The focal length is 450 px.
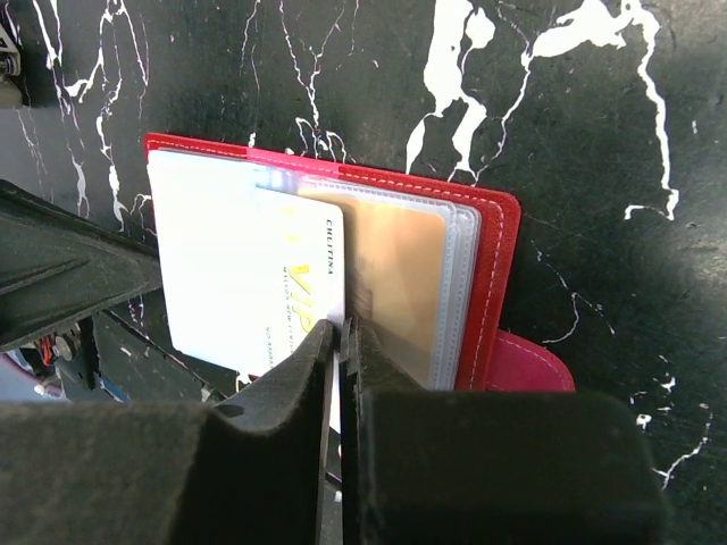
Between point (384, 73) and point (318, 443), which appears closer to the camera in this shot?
point (318, 443)

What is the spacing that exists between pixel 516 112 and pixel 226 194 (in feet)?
0.361

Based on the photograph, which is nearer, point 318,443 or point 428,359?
point 318,443

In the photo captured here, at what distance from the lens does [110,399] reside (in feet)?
1.033

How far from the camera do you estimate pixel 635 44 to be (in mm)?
95

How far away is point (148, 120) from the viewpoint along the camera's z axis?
193mm

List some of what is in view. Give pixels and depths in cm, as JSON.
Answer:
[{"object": "white card", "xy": [256, 273], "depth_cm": 17.7}, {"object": "tan card", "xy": [392, 284], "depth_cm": 14.5}, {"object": "open red card holder", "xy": [495, 260], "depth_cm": 12.8}]

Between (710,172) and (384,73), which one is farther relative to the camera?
(384,73)

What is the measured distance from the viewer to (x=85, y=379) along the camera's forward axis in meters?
0.324

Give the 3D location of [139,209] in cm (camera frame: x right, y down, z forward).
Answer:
(-11.1, -3.3, 21.9)

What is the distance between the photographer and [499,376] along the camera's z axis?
0.460ft

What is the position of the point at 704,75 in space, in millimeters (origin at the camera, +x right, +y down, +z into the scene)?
(70, -41, 91)

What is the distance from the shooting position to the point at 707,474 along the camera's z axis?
11.5cm

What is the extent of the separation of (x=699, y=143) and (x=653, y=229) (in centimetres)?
2.0

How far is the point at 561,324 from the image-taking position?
0.407 ft

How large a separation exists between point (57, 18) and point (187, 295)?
14.1 centimetres

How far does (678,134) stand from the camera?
96 millimetres

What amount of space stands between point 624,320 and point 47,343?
1.270ft
